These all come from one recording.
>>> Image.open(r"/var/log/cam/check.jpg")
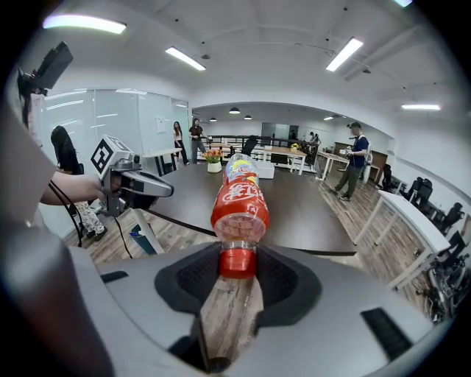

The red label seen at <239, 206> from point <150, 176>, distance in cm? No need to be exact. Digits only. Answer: 24
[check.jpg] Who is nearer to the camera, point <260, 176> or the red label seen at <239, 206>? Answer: red label seen at <239, 206>
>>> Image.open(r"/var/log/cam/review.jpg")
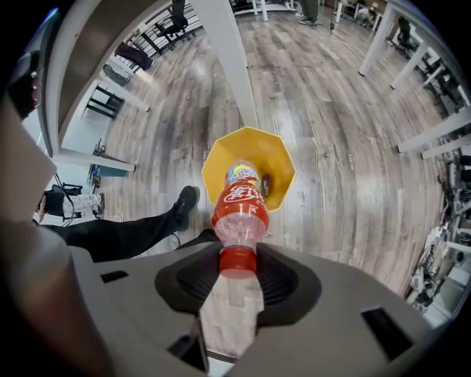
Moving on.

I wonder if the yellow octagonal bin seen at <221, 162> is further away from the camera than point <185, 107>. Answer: No
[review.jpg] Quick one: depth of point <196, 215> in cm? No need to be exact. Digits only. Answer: 62
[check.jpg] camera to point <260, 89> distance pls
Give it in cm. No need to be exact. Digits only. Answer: 287
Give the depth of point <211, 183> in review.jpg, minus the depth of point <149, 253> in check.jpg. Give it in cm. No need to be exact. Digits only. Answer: -60
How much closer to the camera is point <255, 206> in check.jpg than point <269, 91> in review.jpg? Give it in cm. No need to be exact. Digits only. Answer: 46
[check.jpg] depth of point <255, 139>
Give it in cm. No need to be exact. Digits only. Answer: 316
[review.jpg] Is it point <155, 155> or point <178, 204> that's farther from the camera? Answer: point <155, 155>
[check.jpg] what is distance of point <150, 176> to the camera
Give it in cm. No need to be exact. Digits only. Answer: 22
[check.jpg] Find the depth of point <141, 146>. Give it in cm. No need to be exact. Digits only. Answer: 224
